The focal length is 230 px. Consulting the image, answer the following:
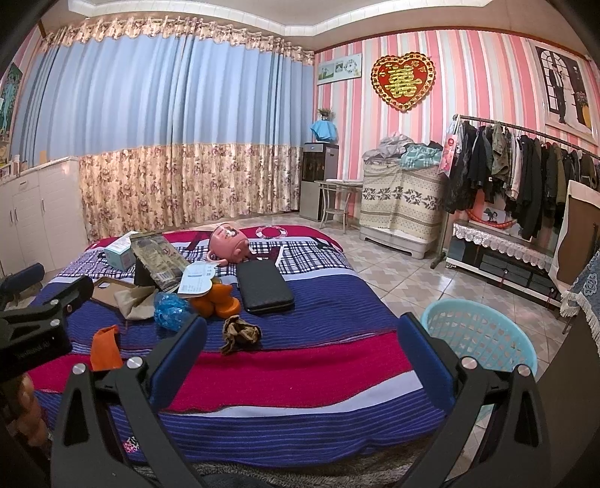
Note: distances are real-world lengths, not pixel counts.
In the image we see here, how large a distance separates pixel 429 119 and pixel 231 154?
2.269 m

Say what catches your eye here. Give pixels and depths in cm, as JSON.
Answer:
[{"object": "light blue basket", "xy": [484, 330], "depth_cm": 34.4}, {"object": "brown crumpled scrap", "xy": [240, 332], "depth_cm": 25.2}]

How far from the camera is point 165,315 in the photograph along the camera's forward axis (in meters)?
0.253

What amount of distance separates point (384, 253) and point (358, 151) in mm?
1393

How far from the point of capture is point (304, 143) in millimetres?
3028

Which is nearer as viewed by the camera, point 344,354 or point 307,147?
point 344,354

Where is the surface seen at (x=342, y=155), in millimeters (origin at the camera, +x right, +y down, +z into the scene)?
(546, -1201, 2845)

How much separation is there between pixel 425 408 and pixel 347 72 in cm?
338.5

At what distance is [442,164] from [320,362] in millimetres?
1891

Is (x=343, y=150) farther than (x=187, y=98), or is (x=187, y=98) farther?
(x=343, y=150)

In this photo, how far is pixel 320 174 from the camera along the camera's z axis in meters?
2.840

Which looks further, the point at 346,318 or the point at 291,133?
the point at 291,133

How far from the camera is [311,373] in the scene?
233mm

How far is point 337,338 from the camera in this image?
0.945ft

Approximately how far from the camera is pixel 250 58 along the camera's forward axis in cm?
213.3

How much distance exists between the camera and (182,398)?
0.586ft

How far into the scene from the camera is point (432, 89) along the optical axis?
172.4cm

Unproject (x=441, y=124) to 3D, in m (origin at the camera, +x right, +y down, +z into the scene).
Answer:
(1.443, -1.258, 1.804)
